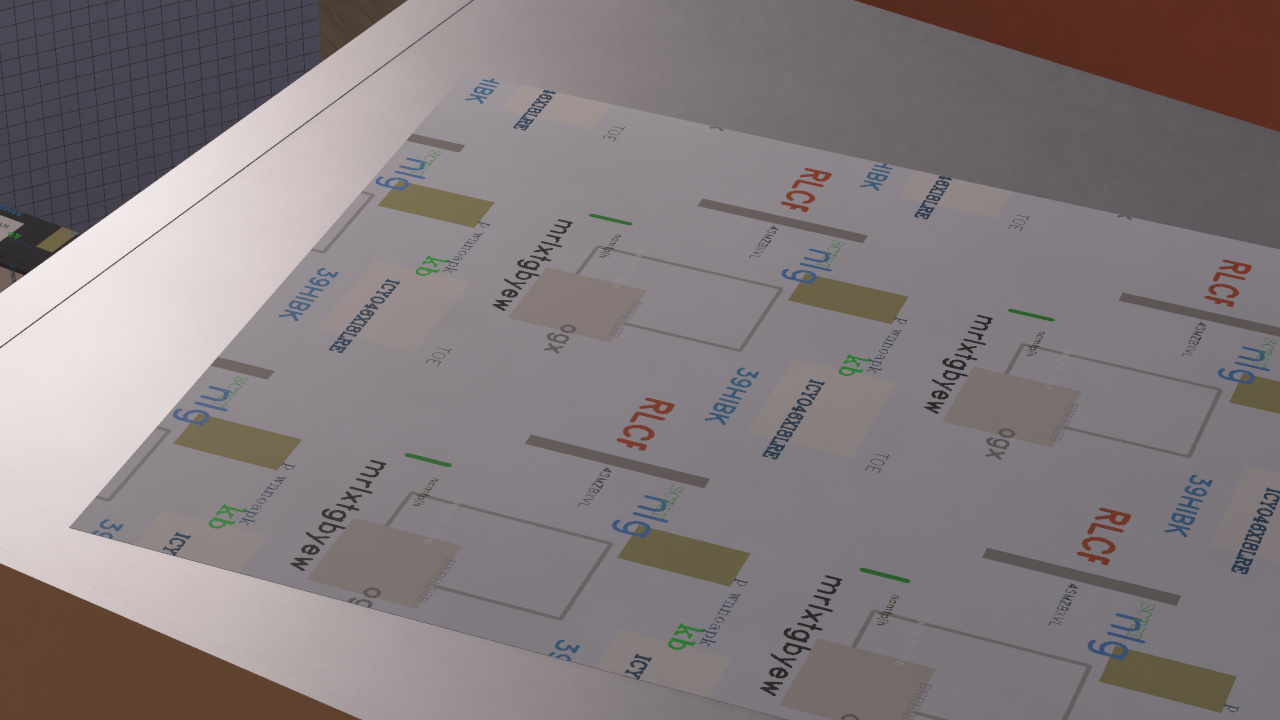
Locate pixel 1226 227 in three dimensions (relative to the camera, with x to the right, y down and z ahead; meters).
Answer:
(0.143, -0.032, 0.904)

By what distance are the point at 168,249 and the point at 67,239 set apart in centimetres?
73.8

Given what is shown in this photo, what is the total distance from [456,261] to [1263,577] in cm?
21.4

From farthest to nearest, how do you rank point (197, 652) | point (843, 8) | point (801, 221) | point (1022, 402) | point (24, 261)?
point (24, 261) → point (843, 8) → point (801, 221) → point (1022, 402) → point (197, 652)

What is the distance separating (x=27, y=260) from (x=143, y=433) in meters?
0.790

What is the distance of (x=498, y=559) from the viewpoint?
0.793 metres

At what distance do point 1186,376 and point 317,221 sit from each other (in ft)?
0.702

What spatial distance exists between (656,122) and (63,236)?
723 millimetres

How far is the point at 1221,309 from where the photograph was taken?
2.869ft

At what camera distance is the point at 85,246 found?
35.07 inches

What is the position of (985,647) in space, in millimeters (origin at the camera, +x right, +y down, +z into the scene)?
(72, 60, 770)

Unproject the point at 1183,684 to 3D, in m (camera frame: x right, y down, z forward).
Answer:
(0.112, 0.067, 0.761)

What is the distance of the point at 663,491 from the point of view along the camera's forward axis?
0.813m

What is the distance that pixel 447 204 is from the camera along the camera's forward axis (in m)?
0.908

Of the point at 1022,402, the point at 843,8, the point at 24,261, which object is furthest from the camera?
the point at 24,261

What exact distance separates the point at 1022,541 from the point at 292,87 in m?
0.255

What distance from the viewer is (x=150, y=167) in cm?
202.0

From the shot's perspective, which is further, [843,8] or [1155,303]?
[843,8]

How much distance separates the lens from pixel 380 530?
801mm

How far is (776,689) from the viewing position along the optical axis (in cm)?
75.8

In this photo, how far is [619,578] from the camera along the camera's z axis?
0.788m

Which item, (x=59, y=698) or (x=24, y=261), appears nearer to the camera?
(x=59, y=698)
